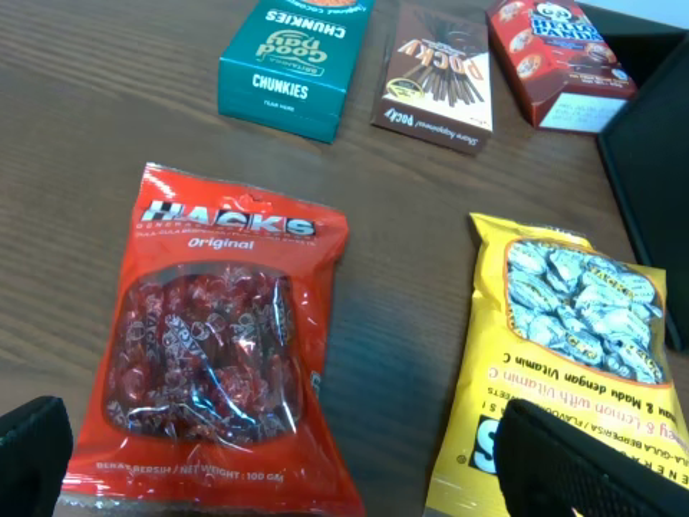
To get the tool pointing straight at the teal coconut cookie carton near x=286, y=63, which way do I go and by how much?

0.004 m to the right, 0.054 m up

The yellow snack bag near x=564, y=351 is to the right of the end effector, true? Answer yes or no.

yes

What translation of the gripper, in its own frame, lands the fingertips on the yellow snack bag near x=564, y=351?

0.129 m to the right, 0.056 m down, 0.098 m forward

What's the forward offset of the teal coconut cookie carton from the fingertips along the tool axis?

0.231 m

